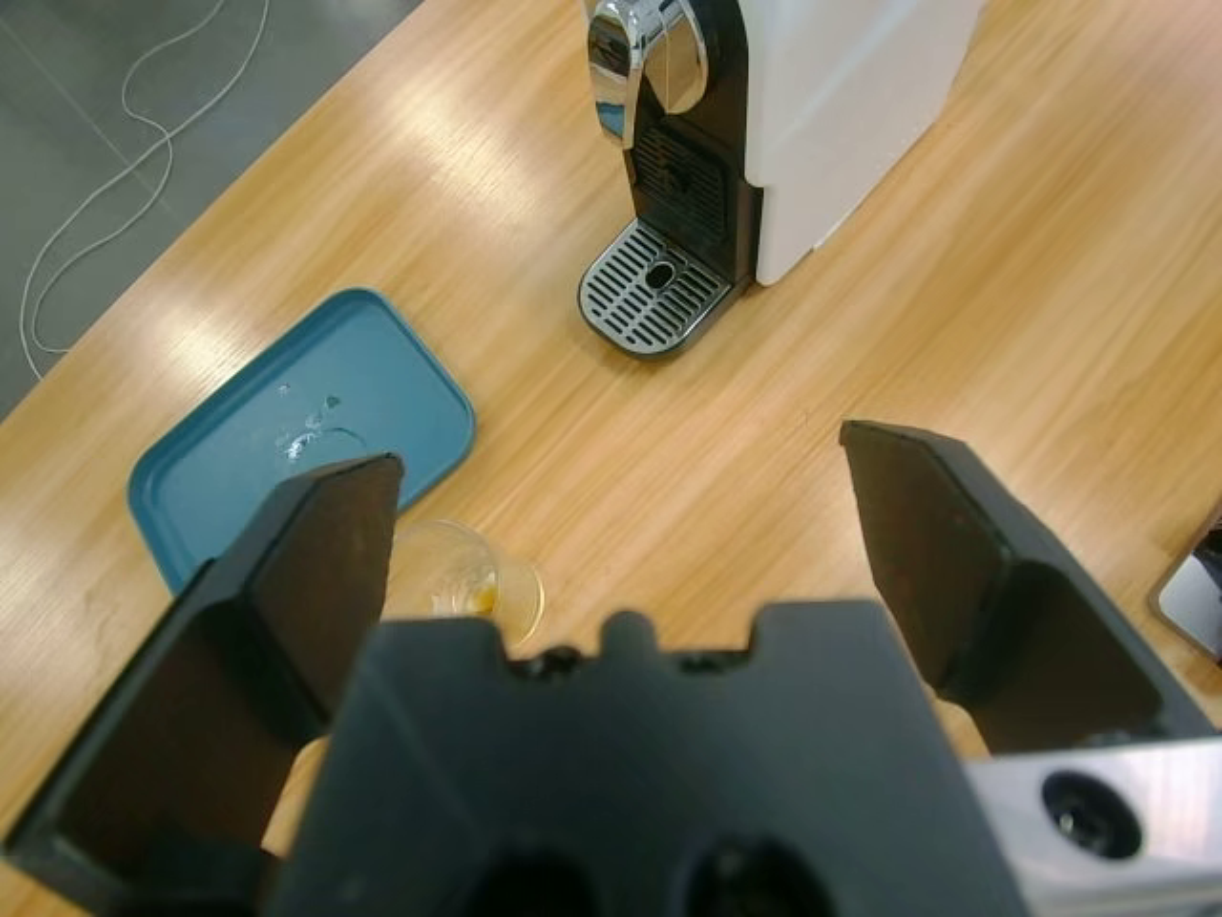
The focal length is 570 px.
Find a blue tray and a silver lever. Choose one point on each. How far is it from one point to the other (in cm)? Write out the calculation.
Blue tray: at (350, 386), depth ≈ 40.8 cm
Silver lever: at (652, 39), depth ≈ 21.3 cm
Gap in the image plane ≈ 22.8 cm
Depth gap = 40.8 - 21.3 = 19.5 cm
Straight-line distance = sqrt(gap in the image plane^2 + depth gap^2) = sqrt(22.8^2 + 19.5^2) = 30.0 cm
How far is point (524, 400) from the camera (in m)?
0.386
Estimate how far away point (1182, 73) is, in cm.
35.8
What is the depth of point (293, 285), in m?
0.438
